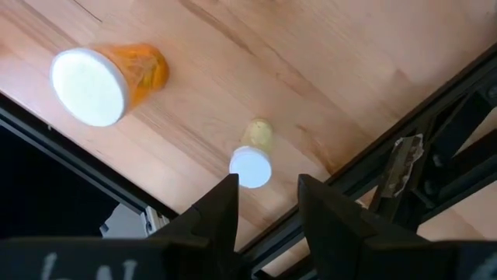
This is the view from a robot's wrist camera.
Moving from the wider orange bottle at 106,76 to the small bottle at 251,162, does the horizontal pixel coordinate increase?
yes
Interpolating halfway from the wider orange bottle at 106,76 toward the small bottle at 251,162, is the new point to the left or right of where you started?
right
